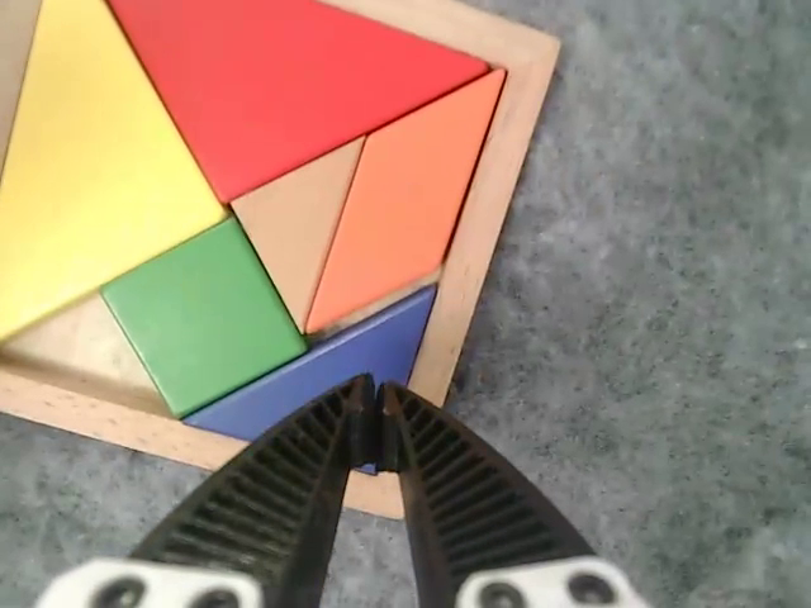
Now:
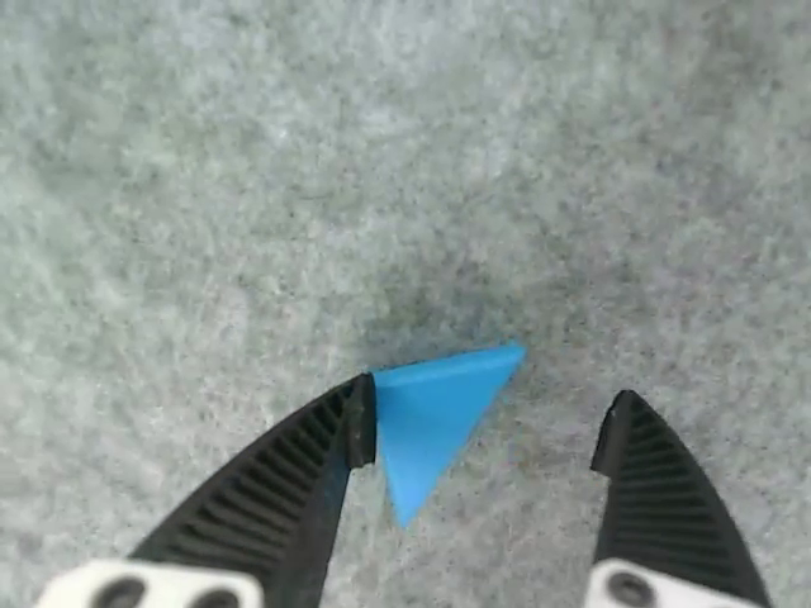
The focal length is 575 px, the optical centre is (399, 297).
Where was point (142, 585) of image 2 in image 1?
on the gripper
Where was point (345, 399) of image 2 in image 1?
on the gripper
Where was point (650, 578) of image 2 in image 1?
on the gripper
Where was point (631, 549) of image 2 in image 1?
on the gripper
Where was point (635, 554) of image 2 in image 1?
on the gripper
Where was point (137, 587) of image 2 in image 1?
on the gripper
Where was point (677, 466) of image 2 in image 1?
on the gripper
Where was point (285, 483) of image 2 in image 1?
on the gripper
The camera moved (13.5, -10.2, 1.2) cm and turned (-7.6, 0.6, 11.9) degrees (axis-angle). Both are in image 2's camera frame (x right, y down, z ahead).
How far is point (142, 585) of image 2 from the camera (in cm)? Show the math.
Same point in image 1: it moves with the camera, so can't triangulate
Depth: about 7.1 cm
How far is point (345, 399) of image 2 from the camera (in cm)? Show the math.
Same point in image 1: it moves with the camera, so can't triangulate
Depth: about 11.3 cm
